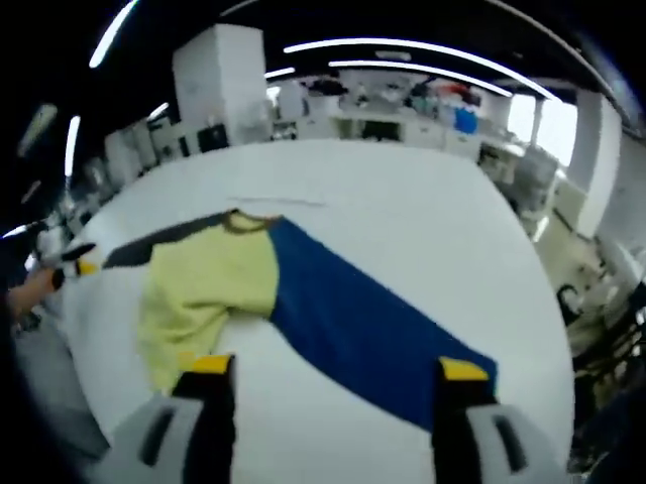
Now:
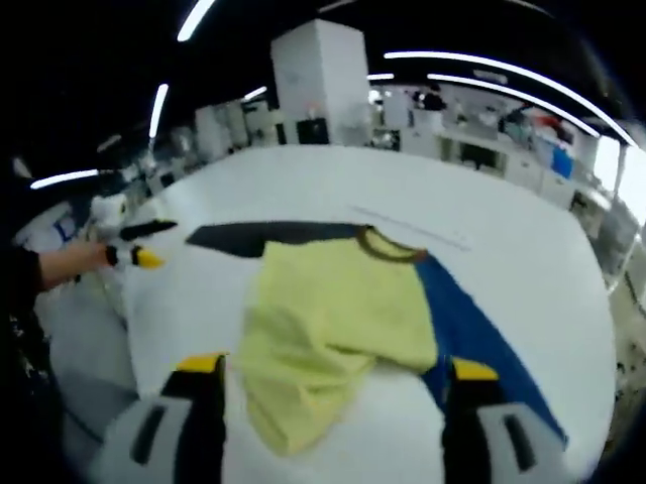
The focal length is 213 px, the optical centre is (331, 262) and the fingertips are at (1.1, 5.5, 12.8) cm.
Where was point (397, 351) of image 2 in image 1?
[242, 301]
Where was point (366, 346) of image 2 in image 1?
[218, 302]
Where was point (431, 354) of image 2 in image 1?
[271, 297]
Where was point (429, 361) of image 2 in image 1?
[269, 303]
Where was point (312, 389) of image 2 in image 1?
[172, 341]
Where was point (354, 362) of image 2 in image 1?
[206, 316]
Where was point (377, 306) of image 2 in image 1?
[231, 271]
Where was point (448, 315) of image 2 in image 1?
[298, 263]
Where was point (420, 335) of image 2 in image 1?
[265, 285]
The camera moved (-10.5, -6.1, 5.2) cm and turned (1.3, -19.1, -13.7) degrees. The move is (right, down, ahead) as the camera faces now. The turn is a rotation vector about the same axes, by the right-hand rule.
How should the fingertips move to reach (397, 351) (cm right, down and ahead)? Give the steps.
In image 1: (242, 301)
Lens distortion: too large to triangulate
Estimated depth ≈ 21.4 cm
Right of the camera ≈ 7.3 cm
Down from the camera ≈ 9.9 cm
Offset = (right, down, depth) - fingertips = (7.3, 9.9, 21.4) - (1.1, 5.5, 12.8) = (6.2, 4.4, 8.6) cm
If I closed now, would that point be between the fingertips? no
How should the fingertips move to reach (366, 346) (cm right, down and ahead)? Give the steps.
In image 1: (218, 302)
Lens distortion: too large to triangulate
Estimated depth ≈ 22.1 cm
Right of the camera ≈ 4.0 cm
Down from the camera ≈ 9.3 cm
Offset = (right, down, depth) - fingertips = (4.0, 9.3, 22.1) - (1.1, 5.5, 12.8) = (2.9, 3.8, 9.3) cm
If I closed now, would that point be between the fingertips? no
